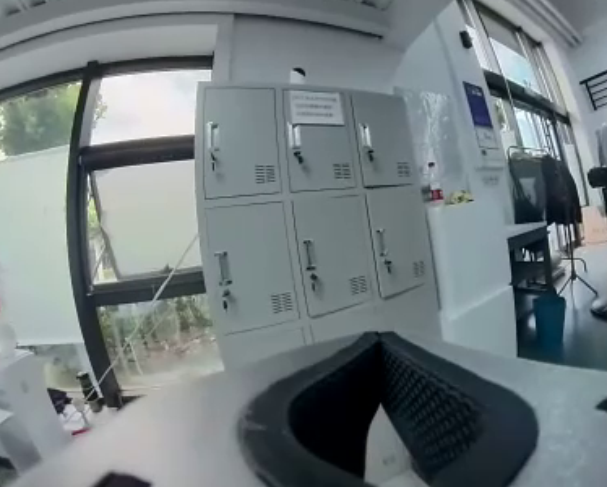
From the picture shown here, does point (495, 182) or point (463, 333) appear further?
point (495, 182)

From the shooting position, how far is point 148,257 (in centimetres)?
153.1

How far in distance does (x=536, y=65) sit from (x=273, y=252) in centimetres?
591.9

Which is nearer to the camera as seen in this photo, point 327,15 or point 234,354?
point 234,354

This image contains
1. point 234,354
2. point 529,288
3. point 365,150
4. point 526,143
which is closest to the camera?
point 234,354

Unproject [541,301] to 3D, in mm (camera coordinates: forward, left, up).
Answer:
(1096, -1483, -434)

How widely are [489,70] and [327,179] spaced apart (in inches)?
127.42

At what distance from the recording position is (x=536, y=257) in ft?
5.248

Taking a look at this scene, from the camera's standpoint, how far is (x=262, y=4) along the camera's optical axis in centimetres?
120.5

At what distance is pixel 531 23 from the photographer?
229.0 centimetres

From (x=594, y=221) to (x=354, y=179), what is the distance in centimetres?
447.4

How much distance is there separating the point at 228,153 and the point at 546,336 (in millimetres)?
2024

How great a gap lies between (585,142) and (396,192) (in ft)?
18.009

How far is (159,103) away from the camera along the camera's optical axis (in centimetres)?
152.2

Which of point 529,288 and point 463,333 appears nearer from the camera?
point 463,333

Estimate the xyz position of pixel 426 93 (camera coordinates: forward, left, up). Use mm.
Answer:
(1118, -662, 867)

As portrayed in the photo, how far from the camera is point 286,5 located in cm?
123.1

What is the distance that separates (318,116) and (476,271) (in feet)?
3.401

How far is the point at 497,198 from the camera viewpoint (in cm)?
169.9

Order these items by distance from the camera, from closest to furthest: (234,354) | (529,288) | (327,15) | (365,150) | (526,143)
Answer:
(234,354)
(365,150)
(327,15)
(529,288)
(526,143)

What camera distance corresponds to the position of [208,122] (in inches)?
33.14

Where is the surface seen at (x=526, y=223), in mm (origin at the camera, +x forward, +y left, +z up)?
(1665, -2048, 143)

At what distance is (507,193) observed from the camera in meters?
1.733
